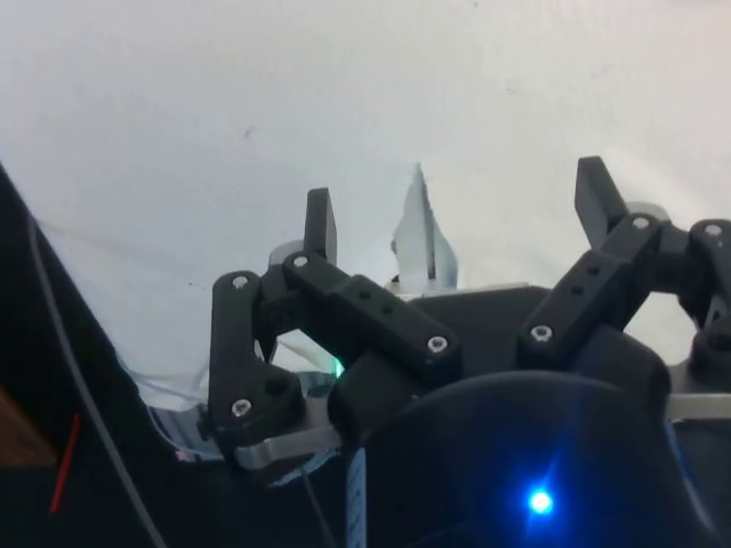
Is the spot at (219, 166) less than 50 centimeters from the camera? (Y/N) N
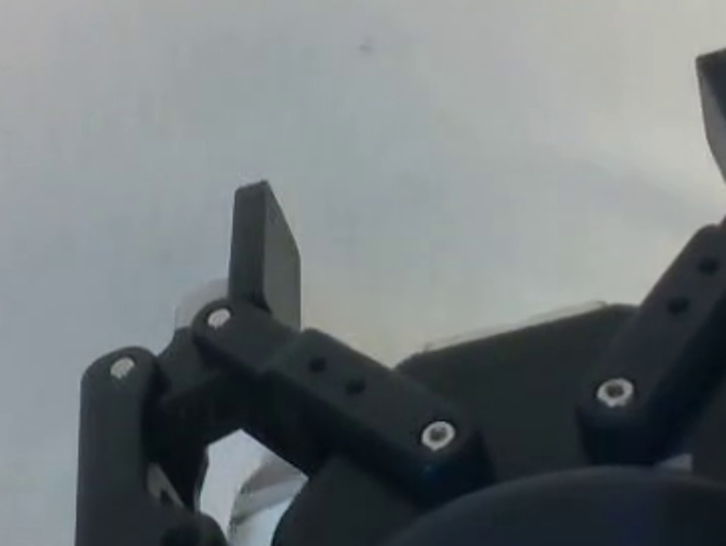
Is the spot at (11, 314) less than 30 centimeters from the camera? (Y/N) N
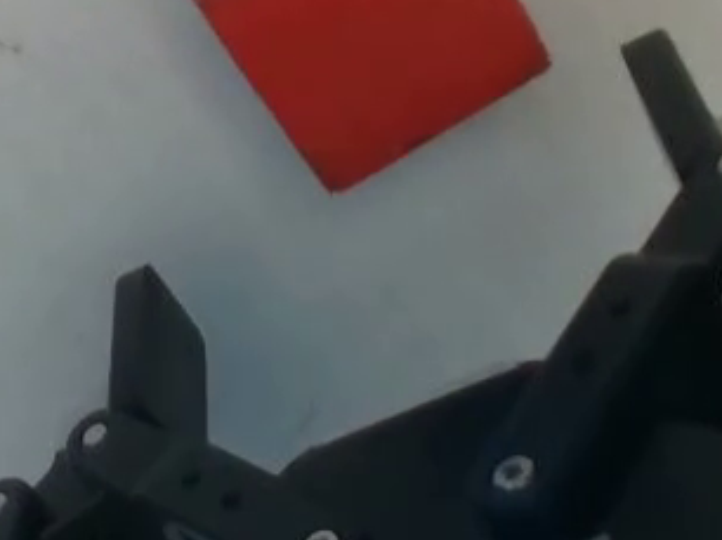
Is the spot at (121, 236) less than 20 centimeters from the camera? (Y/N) N
